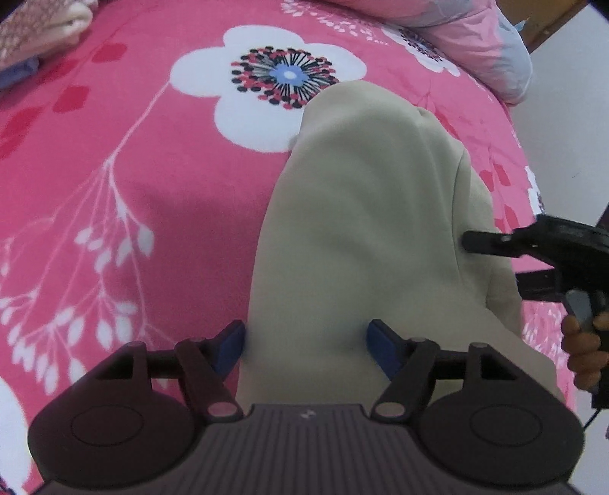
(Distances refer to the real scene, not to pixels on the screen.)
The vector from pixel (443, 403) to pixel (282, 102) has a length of 11.1 inches.
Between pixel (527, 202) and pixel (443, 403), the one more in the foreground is pixel (443, 403).
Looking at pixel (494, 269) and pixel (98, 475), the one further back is pixel (494, 269).
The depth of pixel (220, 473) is 1.7 inches.
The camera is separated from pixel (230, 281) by 7.5 inches.
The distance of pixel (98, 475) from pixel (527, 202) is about 23.1 inches.
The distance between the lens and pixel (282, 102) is 10.0 inches.
